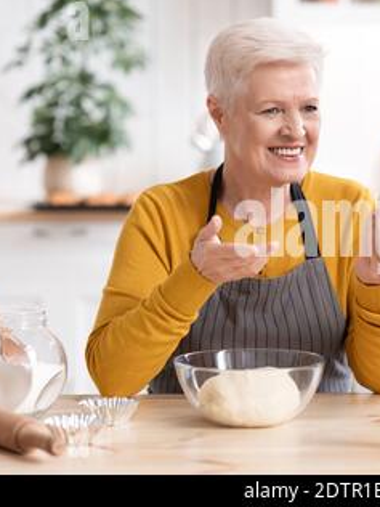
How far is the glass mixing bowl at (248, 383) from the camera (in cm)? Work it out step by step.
Endpoints: (174, 371), (323, 371)
Real span: about 22.3 cm
Span in pixels = 323 - 174 = 149 px
Focal length: about 2370 px
Distance from the camera = focal length * real span / span in pixels = 2370 * 22.3 / 149 = 354.7 cm
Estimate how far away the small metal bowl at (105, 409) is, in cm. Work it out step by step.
Endpoints: (78, 403), (137, 407)
Real span: about 8.8 cm
Span in pixels = sqrt((137 - 78)^2 + (407 - 403)^2) = 59 px
Distance from the camera = focal length * real span / span in pixels = 2370 * 8.8 / 59 = 353.5 cm
